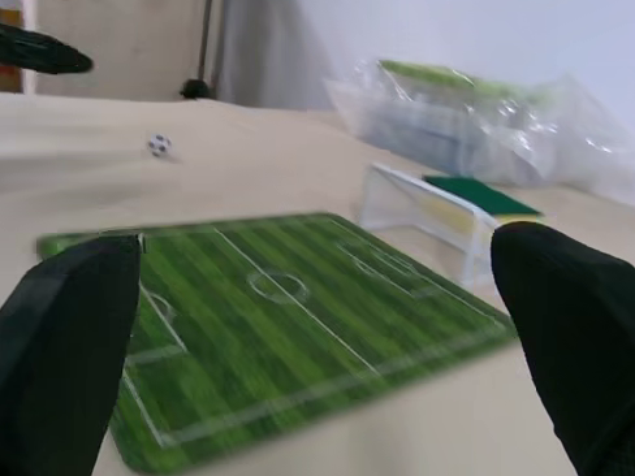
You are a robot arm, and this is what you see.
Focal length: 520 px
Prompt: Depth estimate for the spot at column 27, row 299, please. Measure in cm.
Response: approx. 6.9 cm

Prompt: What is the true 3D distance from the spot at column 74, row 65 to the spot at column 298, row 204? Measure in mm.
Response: approx. 225 mm

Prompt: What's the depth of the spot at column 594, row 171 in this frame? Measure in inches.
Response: approx. 28.1 in

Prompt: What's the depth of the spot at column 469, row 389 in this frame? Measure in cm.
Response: approx. 24.4 cm

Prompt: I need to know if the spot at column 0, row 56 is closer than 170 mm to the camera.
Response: no

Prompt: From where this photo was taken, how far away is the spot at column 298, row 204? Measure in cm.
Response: approx. 45.2 cm

